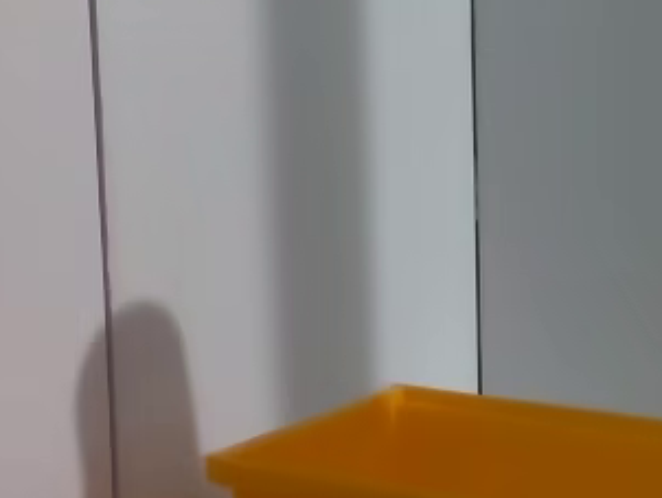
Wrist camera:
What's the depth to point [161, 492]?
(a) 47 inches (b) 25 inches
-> (b) 25 inches
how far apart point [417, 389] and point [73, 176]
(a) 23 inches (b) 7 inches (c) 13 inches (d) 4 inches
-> (b) 7 inches
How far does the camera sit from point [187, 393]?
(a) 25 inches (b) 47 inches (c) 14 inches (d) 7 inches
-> (a) 25 inches
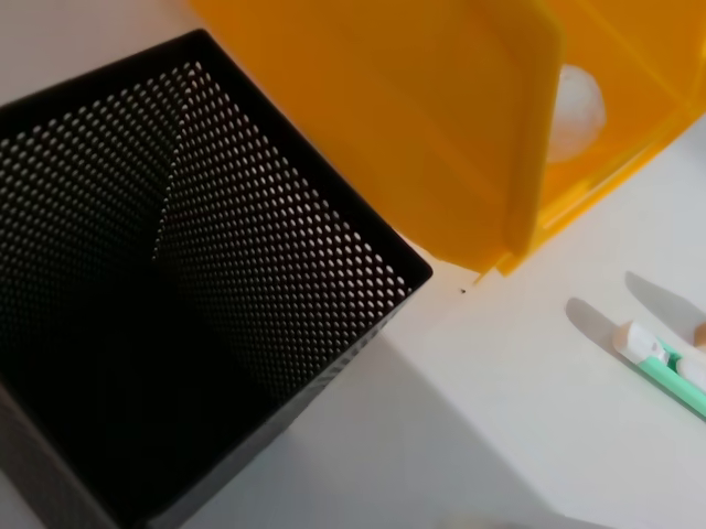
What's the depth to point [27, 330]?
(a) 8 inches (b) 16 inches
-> (a) 8 inches
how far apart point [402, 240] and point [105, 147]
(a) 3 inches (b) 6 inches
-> (a) 3 inches
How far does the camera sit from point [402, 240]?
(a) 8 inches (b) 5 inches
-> (b) 5 inches
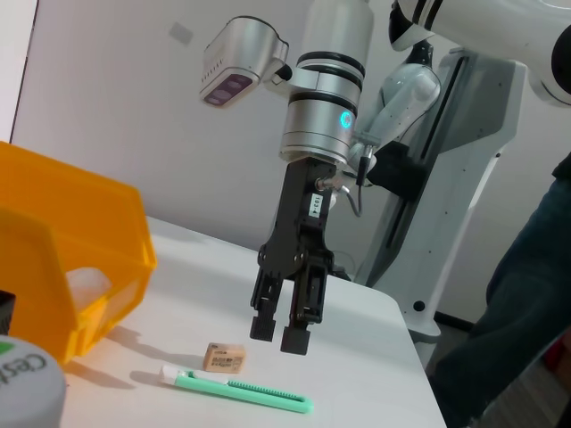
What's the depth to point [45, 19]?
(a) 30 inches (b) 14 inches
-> (a) 30 inches
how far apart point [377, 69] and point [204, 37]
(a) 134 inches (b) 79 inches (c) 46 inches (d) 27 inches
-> (b) 79 inches
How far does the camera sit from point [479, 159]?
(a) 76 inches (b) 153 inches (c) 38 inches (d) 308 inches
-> (a) 76 inches
